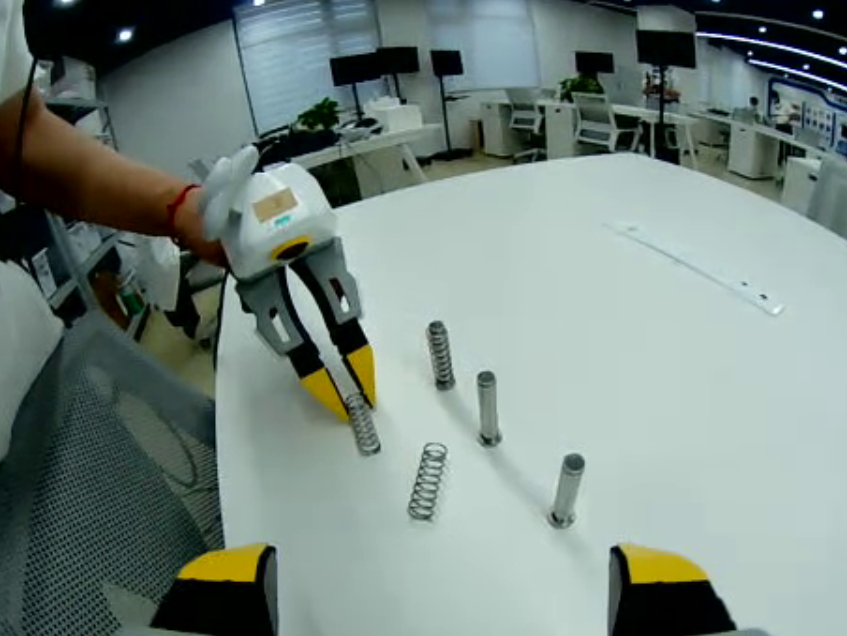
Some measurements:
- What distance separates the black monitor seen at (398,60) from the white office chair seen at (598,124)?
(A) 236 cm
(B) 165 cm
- A
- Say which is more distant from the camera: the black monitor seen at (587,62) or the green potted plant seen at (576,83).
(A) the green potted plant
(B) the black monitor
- B
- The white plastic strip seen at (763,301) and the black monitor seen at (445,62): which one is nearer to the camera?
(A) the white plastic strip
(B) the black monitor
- A
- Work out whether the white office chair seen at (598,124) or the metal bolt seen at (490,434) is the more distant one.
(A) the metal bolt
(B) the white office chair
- B
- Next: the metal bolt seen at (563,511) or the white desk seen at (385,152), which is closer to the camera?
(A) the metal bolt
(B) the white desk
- A
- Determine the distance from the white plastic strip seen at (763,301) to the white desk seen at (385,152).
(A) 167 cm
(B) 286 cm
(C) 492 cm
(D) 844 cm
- B
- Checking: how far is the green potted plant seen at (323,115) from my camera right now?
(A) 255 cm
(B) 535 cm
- A
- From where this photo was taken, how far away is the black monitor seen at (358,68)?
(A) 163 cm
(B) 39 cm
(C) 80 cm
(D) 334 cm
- D
